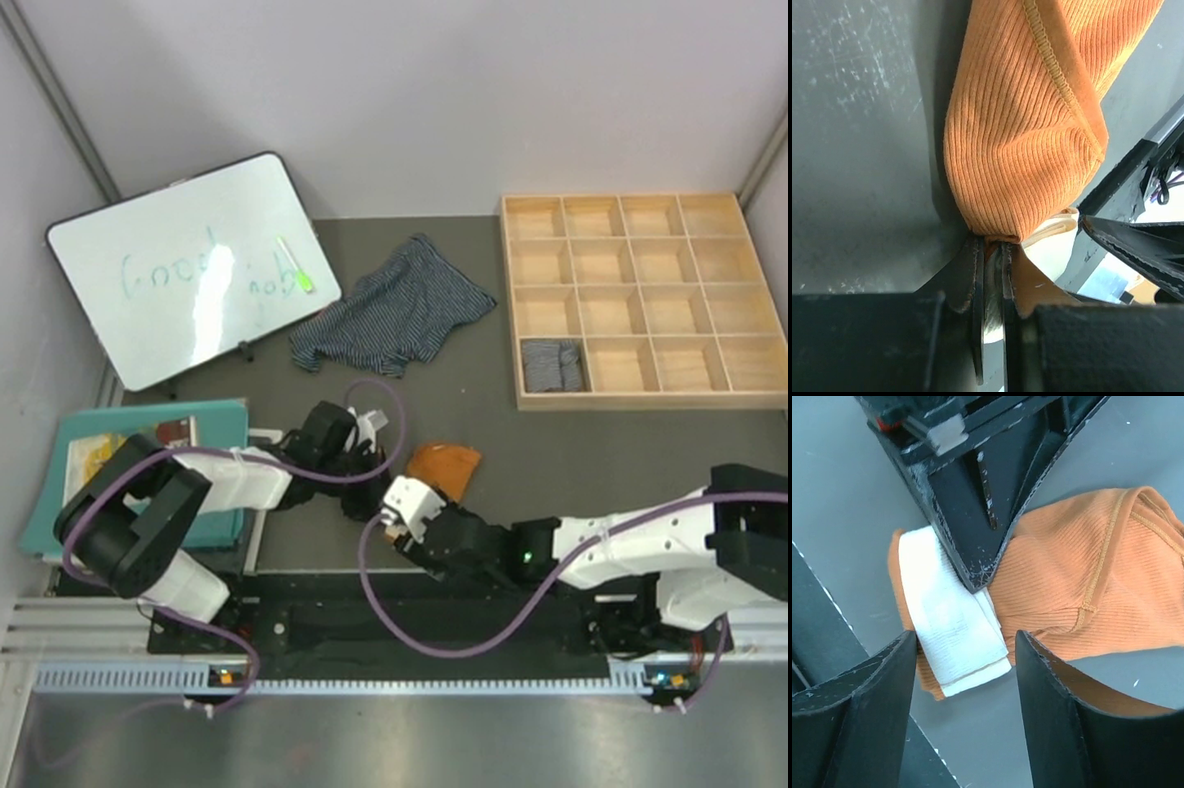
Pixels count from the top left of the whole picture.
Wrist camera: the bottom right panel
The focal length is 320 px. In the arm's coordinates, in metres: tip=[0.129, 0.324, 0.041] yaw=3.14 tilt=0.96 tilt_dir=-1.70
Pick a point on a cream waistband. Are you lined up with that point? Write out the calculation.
Cream waistband: pixel (954, 617)
Spot straight below the gripper: (965, 637)
Gap right in the picture ≈ -0.006 m
Gap up in the picture ≈ 0.010 m
Picture right, in the arm's axes = (cos(yaw), sin(yaw)) = (cos(3.14), sin(3.14)) = (-1.000, 0.002)
Picture up, in the arm's axes = (-sin(yaw), cos(yaw)) = (-0.002, -1.000)
Move = gap right × picture right + gap up × picture up = -0.006 × (-1.000, 0.002) + 0.010 × (-0.002, -1.000) = (0.006, -0.010) m
New position = tip + move = (0.129, 0.324) + (0.006, -0.010) = (0.135, 0.314) m
Distance to move = √(0.006² + (-0.010)²) = 0.012 m
Lined up (within 0.02 m)? 0.012 < 0.02, so yes
